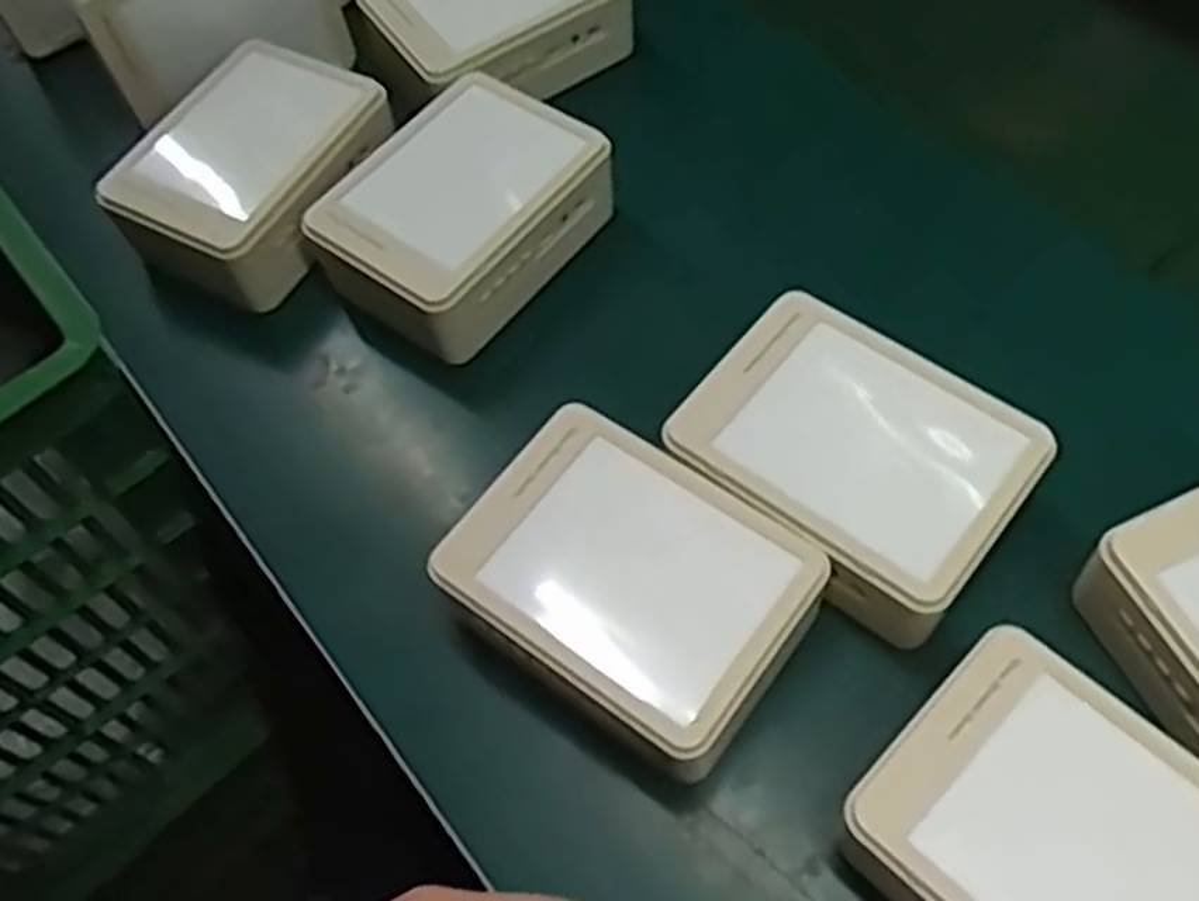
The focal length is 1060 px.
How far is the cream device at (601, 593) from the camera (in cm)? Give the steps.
Endpoints: (489, 485), (772, 682)
Real size ≈ 15.0 cm
Size in the image = √((772 - 489)² + (682 - 485)²) = 345 px
Depth = focal length · real size / size in the image = 1060 · 15.0 / 345 = 46.1 cm
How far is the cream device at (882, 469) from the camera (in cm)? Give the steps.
Endpoints: (718, 362), (989, 552)
Real size ≈ 14.8 cm
Size in the image = √((989 - 718)² + (552 - 362)²) = 331 px
Depth = focal length · real size / size in the image = 1060 · 14.8 / 331 = 47.4 cm
